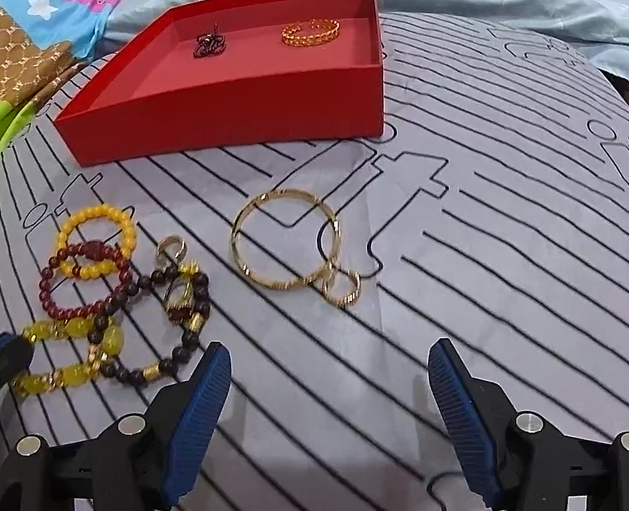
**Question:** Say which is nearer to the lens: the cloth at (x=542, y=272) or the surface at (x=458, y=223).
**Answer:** the cloth at (x=542, y=272)

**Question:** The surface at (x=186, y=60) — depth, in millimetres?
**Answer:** approximately 353 mm

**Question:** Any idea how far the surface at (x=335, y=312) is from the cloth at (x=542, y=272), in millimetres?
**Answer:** approximately 101 mm

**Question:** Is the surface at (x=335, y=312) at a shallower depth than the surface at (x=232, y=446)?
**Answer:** no

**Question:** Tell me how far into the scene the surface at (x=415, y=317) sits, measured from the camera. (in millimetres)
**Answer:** approximately 157 mm

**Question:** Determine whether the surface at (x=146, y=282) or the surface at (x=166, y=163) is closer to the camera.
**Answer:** the surface at (x=146, y=282)

